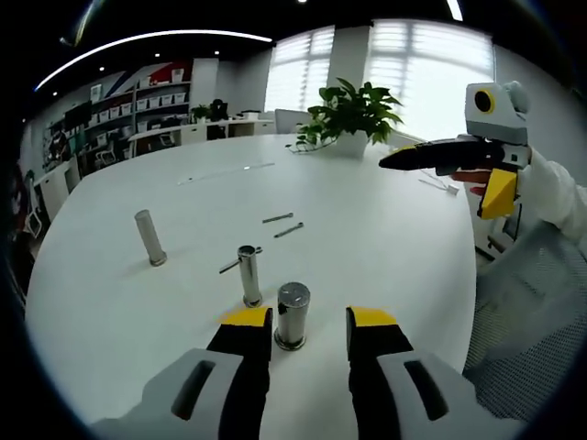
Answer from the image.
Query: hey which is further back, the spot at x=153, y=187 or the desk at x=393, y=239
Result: The spot at x=153, y=187
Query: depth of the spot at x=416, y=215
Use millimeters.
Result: 381 mm
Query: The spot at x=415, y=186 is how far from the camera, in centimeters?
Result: 58 cm
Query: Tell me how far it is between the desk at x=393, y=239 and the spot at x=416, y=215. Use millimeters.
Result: 146 mm
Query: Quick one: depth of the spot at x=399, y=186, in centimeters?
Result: 54 cm
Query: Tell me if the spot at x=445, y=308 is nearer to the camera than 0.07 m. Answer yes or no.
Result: No
